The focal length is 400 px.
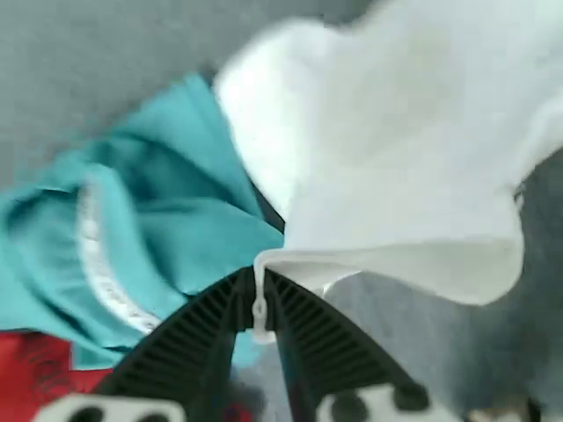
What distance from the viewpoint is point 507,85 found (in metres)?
0.216

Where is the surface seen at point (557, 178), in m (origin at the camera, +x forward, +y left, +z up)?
(0.230, -0.160, 0.020)

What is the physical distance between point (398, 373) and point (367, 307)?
18.3 cm

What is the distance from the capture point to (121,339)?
7.85 inches

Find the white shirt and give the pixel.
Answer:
(397,175)

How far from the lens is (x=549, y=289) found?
0.776 ft

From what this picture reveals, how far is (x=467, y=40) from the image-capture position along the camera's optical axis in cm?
22.1

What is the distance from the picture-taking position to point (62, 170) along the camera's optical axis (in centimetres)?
21.3

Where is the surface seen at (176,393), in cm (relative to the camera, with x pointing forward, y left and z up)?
(8.1, 2.1, -3.7)

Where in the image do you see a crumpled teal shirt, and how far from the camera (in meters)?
(149, 229), 0.204 meters

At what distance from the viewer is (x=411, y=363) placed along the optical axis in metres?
0.258

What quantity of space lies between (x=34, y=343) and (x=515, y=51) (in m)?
0.314

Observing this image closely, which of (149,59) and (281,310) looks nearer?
(281,310)

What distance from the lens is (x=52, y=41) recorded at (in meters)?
0.297

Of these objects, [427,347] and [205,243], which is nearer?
[205,243]

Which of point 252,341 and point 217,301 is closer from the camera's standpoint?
point 217,301

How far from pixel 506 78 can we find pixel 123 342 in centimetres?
24.5

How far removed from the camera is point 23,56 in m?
0.304

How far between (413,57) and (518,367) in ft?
0.649
